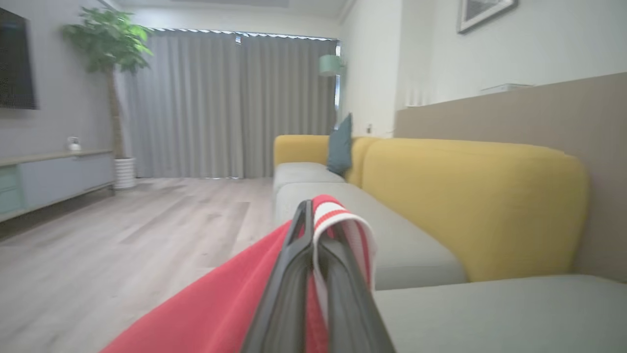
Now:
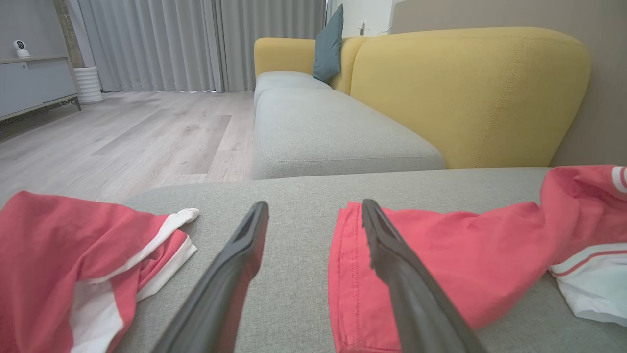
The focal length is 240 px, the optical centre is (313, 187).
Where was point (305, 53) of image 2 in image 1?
[319, 147]
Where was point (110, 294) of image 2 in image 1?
out of view
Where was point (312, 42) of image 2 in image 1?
[325, 138]
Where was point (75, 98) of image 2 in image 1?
[111, 185]
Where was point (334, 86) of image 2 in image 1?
[346, 178]
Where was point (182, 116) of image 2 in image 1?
[206, 203]
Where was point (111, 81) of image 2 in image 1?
[145, 169]
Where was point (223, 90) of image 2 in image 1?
[244, 177]
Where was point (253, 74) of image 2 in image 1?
[272, 163]
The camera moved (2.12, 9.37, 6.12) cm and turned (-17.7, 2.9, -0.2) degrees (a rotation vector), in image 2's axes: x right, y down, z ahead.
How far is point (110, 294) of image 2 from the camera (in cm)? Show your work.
In image 1: out of view, so can't triangulate
Estimated depth ≈ 20.2 cm
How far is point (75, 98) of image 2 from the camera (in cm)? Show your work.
In image 1: (111, 185)
Lens distortion: too large to triangulate
Estimated depth ≈ 220.9 cm
